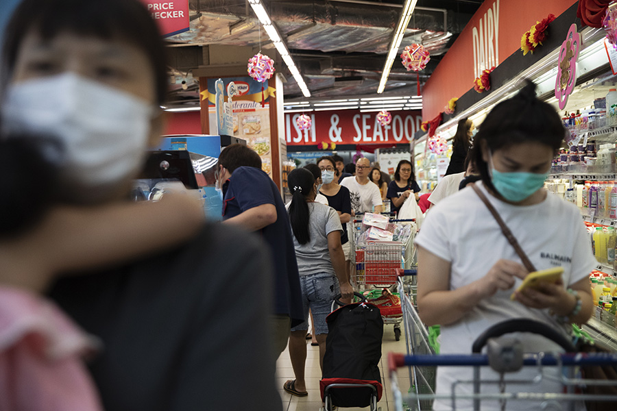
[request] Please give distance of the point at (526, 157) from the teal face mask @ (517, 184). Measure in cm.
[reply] 8 cm
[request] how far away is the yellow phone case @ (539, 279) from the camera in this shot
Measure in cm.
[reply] 195 cm
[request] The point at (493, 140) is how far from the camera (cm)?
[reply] 211 cm
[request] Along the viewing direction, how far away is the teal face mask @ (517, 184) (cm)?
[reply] 206 cm
